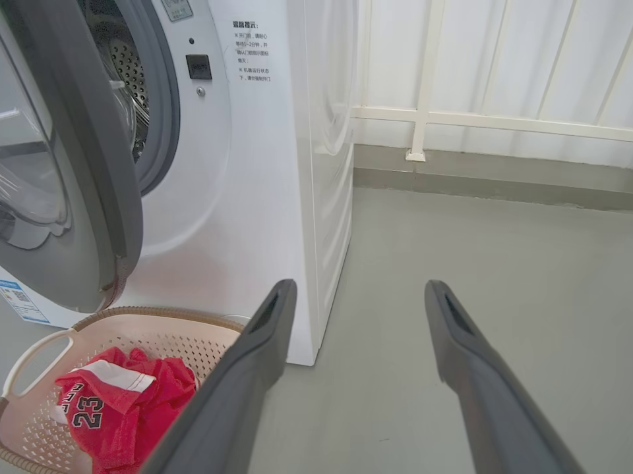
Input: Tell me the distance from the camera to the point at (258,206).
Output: 390 mm.
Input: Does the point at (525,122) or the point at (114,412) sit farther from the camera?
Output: The point at (525,122).
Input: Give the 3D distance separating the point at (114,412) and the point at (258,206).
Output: 300 mm.
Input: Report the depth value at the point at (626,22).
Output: 955 mm.
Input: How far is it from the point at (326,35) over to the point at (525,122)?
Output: 1010 mm.
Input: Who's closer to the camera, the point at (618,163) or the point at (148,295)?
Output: The point at (148,295).
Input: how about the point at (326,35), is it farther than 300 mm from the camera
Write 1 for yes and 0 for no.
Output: 1
